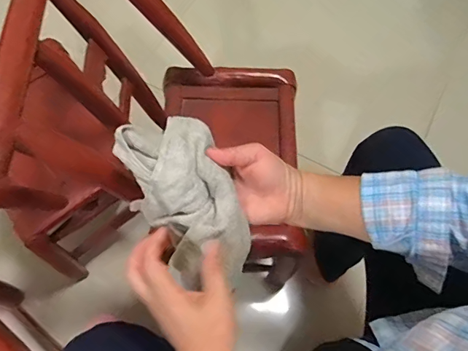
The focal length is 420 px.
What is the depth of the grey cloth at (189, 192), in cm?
43.8
